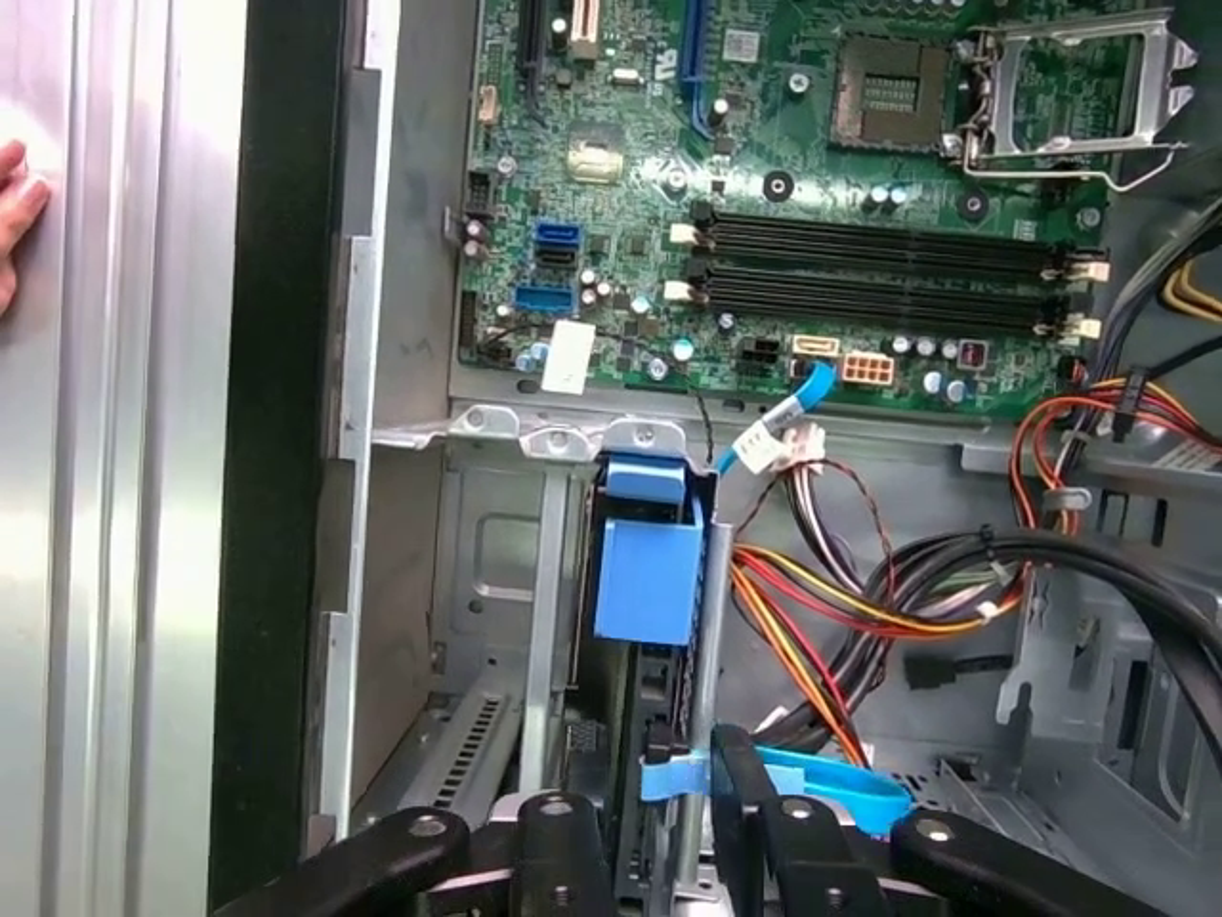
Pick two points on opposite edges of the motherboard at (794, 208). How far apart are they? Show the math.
Physical size ≈ 24.3 cm
Endpoints: (464, 208), (1106, 208)
Size in the image = 1106 - 464 = 642 px
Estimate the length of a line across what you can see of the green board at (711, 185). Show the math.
Physical size ≈ 23.4 cm
Endpoints: (482, 171), (1101, 211)
Size in the image = √((1101 - 482)² + (211 - 171)²) = 620 px
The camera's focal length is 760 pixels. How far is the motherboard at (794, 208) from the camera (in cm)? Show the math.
Distance from the camera = focal length · physical size / size in the image = 760 · 24.3 / 642 = 28.8 cm
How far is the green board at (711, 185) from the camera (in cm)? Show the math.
Distance from the camera = focal length · physical size / size in the image = 760 · 23.4 / 620 = 28.7 cm
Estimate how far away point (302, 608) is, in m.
0.15
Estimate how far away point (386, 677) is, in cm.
25.3
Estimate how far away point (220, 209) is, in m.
0.32
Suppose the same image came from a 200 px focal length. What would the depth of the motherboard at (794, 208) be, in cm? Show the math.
Distance from the camera = focal length · physical size / size in the image = 200 · 24.3 / 642 = 7.6 cm
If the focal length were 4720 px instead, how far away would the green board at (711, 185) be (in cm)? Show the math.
Distance from the camera = focal length · physical size / size in the image = 4720 · 23.4 / 620 = 178.1 cm
